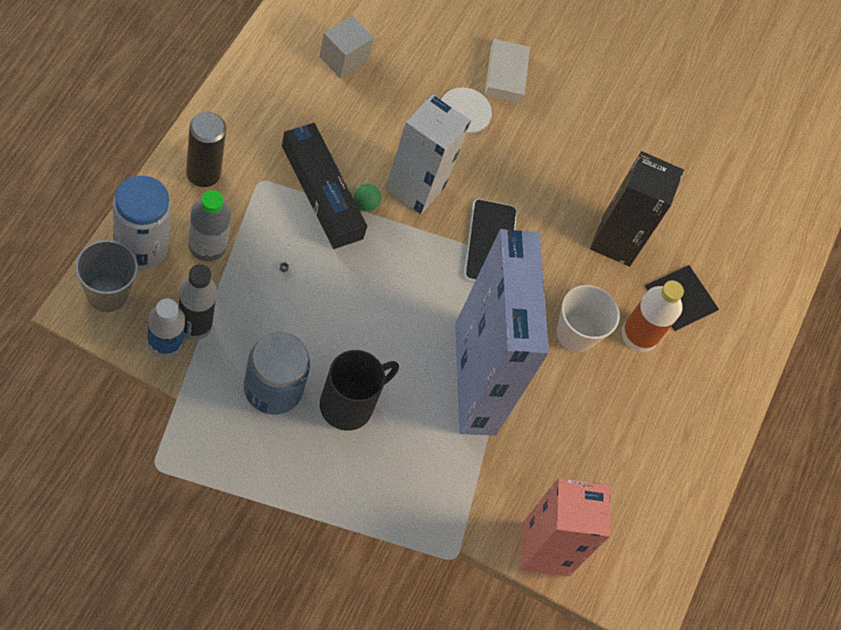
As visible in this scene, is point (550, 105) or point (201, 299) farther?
point (550, 105)

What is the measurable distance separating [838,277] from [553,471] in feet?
4.731

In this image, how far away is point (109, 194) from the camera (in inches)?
119.32

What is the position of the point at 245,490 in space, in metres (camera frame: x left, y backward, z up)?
(0.241, -1.996, -0.243)

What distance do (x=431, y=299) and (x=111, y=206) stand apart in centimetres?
108.9

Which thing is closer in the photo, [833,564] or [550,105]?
[550,105]

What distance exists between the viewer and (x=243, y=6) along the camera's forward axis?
10.840 feet

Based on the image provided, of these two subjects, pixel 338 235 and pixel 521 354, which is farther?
pixel 338 235

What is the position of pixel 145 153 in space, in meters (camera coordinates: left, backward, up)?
(0.588, -3.089, 0.346)

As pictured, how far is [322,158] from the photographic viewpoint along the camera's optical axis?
86.72 inches

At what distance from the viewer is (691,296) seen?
226.2 cm

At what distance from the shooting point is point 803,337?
319.3 cm

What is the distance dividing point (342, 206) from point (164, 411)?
85.2 cm

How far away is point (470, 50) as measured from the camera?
94.42 inches

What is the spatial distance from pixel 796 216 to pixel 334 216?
77.6 centimetres

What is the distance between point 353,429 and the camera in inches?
81.18

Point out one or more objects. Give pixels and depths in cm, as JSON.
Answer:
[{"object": "mug", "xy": [354, 384], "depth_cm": 209.2}, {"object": "bottle", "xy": [209, 226], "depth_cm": 205.3}]

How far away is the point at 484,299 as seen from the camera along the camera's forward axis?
1981 mm
